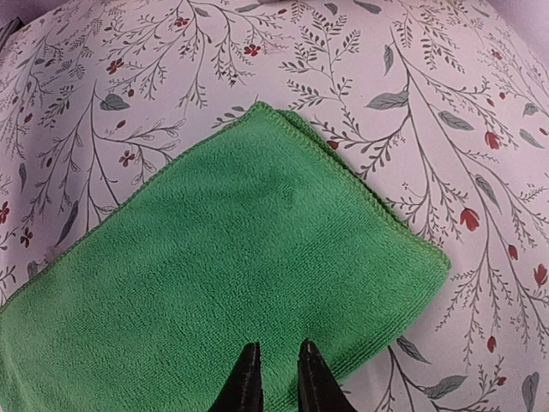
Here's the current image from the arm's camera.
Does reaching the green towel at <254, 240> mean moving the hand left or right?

Left

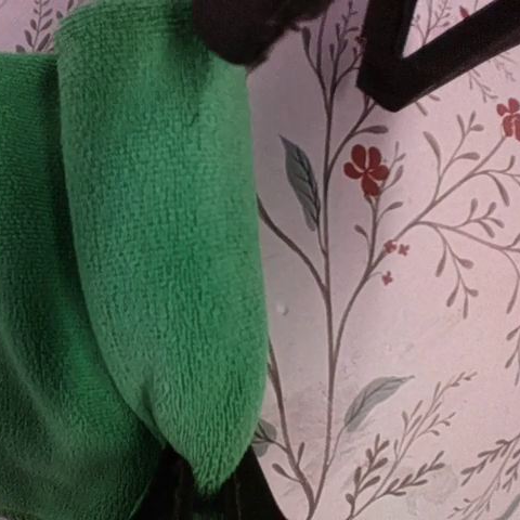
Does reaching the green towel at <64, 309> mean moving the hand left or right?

Left

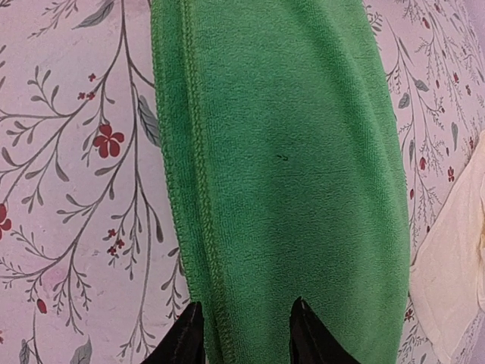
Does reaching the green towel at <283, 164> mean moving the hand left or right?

Right

